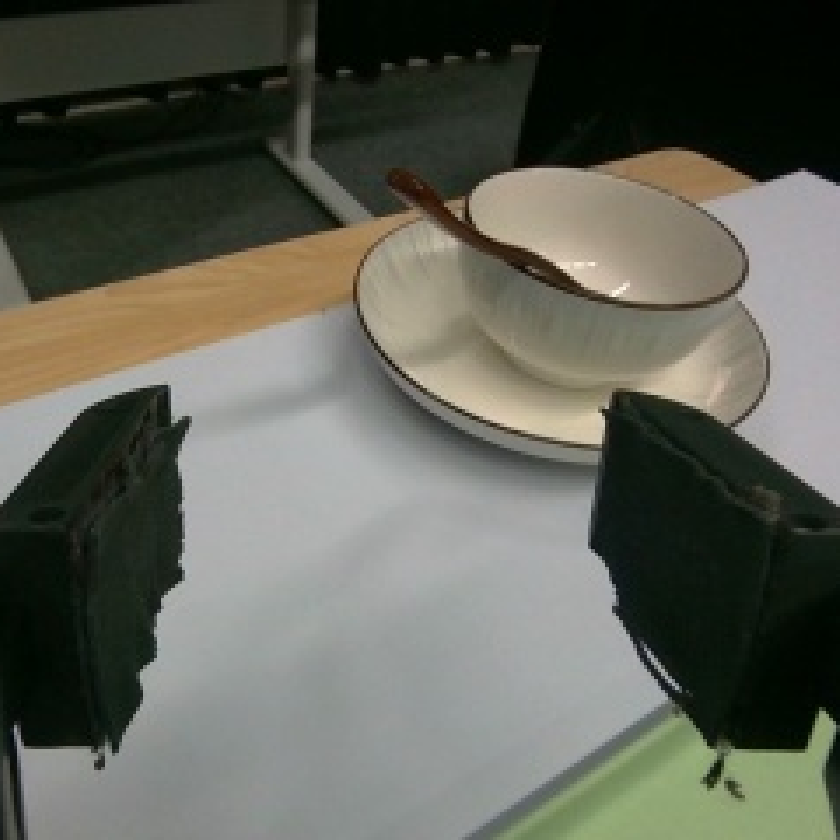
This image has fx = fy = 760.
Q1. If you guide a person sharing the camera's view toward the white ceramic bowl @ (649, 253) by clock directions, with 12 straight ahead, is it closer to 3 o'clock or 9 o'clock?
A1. 3 o'clock

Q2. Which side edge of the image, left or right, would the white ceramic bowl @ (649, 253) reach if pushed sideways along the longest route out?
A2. left

